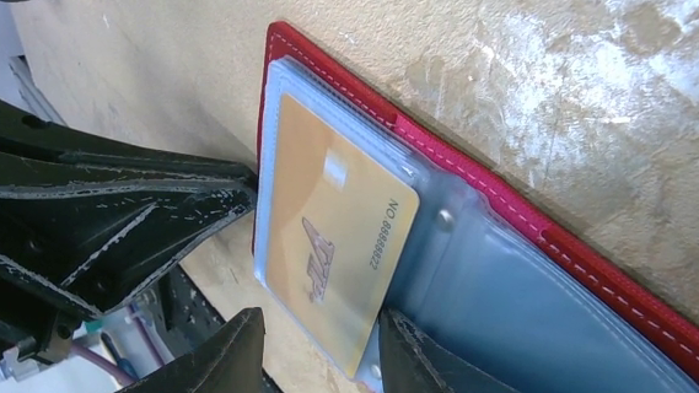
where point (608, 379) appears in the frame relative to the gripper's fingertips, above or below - below
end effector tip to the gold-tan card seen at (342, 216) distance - 3.4 cm
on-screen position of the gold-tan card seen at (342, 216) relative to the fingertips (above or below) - above
